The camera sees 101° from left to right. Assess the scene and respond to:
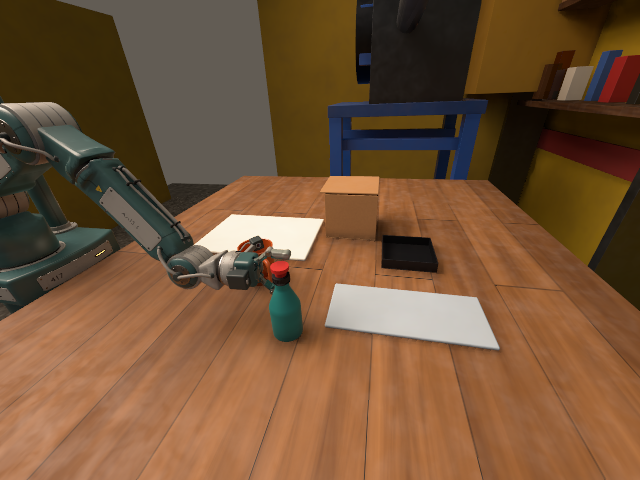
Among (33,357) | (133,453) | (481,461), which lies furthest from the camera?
(33,357)

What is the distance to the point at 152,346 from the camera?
20.34 inches

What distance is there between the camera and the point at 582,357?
45.9 centimetres

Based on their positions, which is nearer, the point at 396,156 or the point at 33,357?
the point at 33,357

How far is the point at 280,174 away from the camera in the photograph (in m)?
3.091

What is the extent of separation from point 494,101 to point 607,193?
1.190 metres

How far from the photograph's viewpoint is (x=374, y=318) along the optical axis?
54.7 centimetres

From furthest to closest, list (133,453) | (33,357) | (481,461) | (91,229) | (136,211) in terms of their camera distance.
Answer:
1. (91,229)
2. (33,357)
3. (136,211)
4. (133,453)
5. (481,461)

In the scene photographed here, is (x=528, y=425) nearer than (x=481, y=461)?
No

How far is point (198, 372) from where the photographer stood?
463 mm

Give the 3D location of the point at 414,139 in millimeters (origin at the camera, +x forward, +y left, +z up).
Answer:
(1469, -522, 555)

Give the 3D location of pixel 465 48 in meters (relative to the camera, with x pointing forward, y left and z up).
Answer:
(1.227, -0.671, 0.883)

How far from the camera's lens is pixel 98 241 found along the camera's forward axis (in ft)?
2.667

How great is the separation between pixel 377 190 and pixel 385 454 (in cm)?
62.4

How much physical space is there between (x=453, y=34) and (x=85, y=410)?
5.706 ft

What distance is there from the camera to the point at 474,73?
2.129m

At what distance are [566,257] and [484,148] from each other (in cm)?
222.1

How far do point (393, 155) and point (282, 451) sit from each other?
276.4 cm

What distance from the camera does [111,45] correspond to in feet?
9.115

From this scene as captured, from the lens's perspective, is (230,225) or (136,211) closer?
(136,211)

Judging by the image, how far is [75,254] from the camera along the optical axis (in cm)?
74.7

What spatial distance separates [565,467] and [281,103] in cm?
300.4

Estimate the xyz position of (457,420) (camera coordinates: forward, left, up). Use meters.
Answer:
(0.380, -0.196, -0.258)
